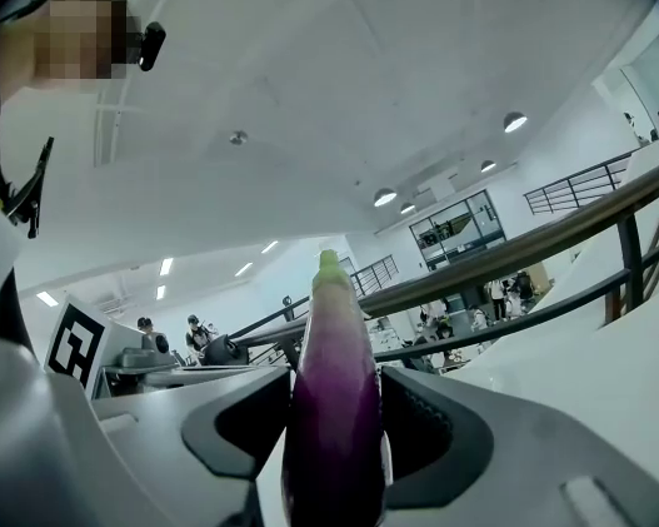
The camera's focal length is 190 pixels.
Checking pixel (288, 210) against pixel (333, 105), the farther from the camera turns out to be pixel (288, 210).
Pixel (418, 311) lies at roughly 7.60 m from the camera.
Between pixel (357, 130) and pixel (404, 299), the nearer to the camera turns out to be pixel (404, 299).
distance from pixel (298, 109) to pixel (357, 130) is roughly 1.36 m
